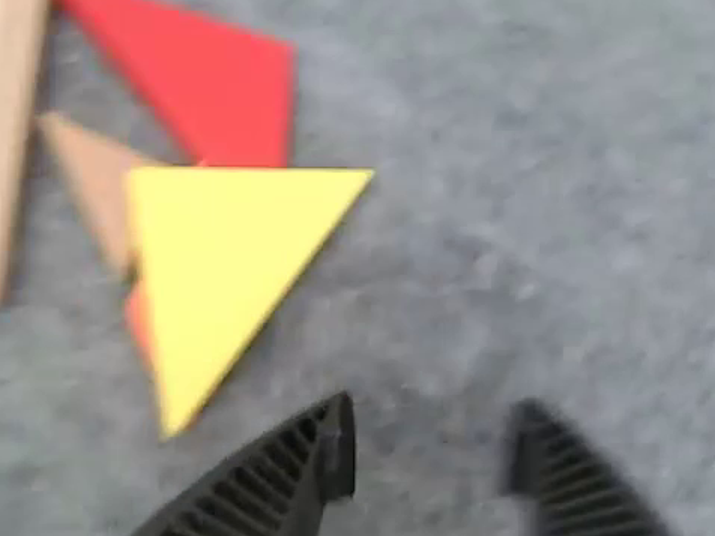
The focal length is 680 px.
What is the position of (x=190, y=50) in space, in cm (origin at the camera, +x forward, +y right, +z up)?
(20.6, -4.9, 6.4)

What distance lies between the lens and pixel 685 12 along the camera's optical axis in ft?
1.02

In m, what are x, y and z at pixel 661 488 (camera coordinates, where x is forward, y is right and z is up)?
(0.234, 0.107, -0.078)

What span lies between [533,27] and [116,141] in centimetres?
16.7

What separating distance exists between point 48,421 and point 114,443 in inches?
0.65

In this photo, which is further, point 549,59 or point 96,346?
point 549,59

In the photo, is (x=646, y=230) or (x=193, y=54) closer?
(x=193, y=54)

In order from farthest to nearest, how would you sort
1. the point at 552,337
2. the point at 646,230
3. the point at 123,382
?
the point at 646,230
the point at 552,337
the point at 123,382

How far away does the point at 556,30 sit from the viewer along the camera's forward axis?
276 mm

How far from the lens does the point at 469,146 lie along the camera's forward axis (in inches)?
9.58

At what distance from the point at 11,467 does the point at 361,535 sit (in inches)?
3.61

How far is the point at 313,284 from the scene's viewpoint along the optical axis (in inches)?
8.16

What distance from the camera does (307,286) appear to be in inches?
8.12

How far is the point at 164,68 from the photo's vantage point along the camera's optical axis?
0.20 metres

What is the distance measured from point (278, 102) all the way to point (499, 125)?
8.6 cm

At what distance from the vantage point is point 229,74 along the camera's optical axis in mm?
208

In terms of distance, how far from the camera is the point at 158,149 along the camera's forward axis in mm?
201

